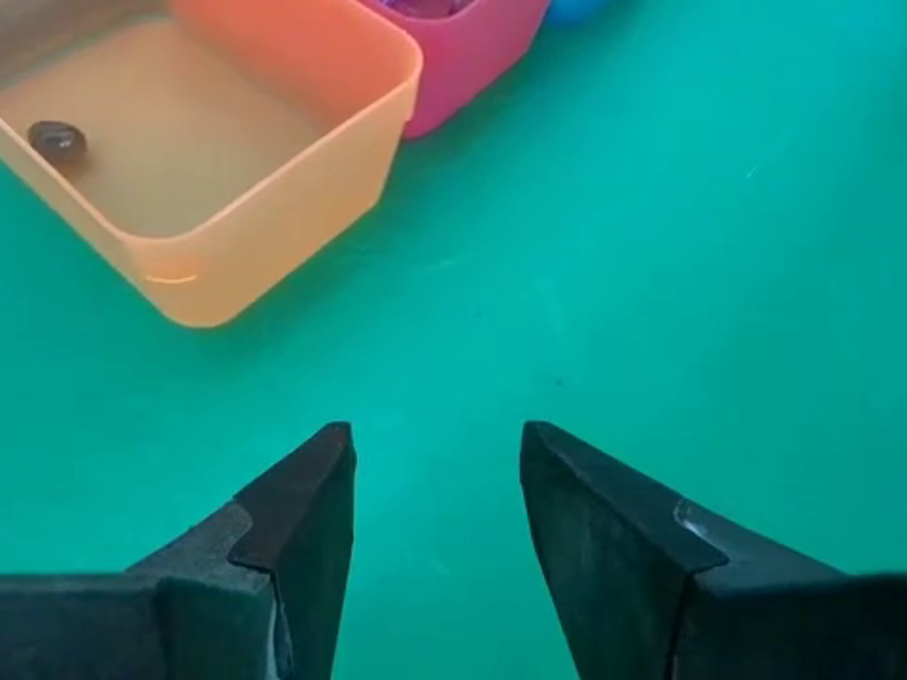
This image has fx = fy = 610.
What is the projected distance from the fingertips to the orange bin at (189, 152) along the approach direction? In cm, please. 19.1
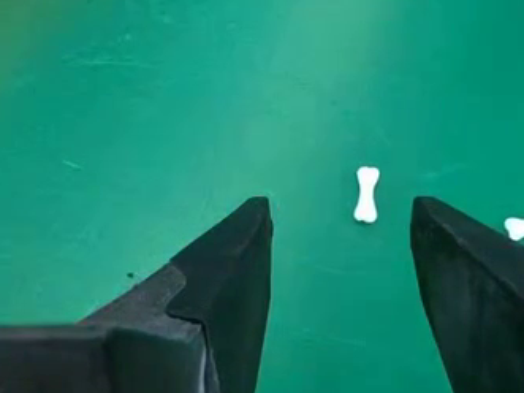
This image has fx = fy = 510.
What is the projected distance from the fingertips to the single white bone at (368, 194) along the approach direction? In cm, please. 11.0
